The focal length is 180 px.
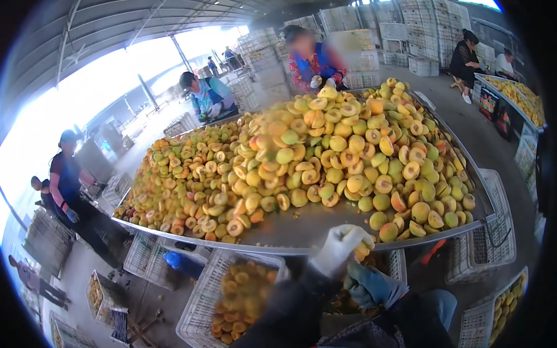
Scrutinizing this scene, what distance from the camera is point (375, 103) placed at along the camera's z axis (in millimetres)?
605

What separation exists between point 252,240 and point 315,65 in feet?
4.42

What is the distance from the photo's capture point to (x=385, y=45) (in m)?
2.64

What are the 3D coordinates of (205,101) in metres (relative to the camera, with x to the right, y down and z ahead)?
(-0.691, -0.698, 1.563)

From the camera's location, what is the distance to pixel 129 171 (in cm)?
194.0

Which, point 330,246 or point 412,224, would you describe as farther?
point 412,224

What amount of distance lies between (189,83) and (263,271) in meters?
1.55

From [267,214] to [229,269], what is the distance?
1.321 feet

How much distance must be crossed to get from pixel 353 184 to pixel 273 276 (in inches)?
19.90

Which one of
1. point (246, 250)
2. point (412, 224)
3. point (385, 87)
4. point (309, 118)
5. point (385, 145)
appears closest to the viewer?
point (412, 224)

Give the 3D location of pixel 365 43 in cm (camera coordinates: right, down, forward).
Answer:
(116.7, -169.5, 174.3)

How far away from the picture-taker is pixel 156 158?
919mm

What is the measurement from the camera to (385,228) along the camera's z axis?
43.0 cm

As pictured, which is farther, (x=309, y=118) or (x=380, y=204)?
(x=309, y=118)

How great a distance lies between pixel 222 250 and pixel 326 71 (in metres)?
1.44

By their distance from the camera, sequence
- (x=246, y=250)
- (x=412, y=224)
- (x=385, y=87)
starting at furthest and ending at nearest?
(x=385, y=87) > (x=246, y=250) > (x=412, y=224)

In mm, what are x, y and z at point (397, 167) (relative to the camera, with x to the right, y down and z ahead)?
(390, -21, 509)

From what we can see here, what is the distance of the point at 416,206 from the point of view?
41.9cm

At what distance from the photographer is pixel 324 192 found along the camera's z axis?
0.60m

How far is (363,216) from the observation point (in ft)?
1.75

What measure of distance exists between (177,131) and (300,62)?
5.672 feet

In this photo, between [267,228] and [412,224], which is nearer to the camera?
[412,224]

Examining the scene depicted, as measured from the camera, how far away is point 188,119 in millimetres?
2155
